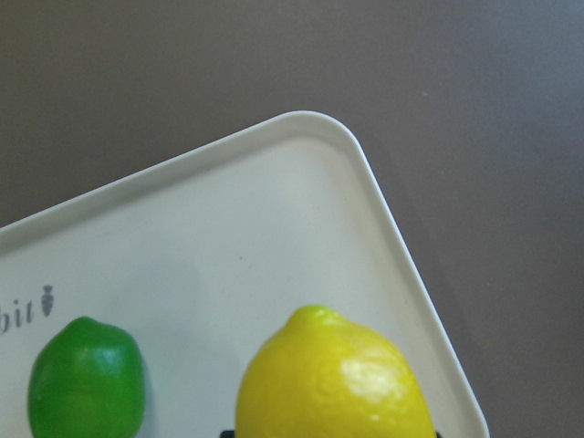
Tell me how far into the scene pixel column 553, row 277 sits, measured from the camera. I'd say 231 mm.
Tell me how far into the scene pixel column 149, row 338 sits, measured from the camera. I'd say 231 mm.
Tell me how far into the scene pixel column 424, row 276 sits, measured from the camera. I'd say 232 mm.
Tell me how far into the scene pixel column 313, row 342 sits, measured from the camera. I'd say 142 mm.
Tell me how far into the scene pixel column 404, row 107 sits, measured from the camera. I'd say 244 mm.
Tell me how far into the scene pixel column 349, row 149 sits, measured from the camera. I'd say 235 mm.
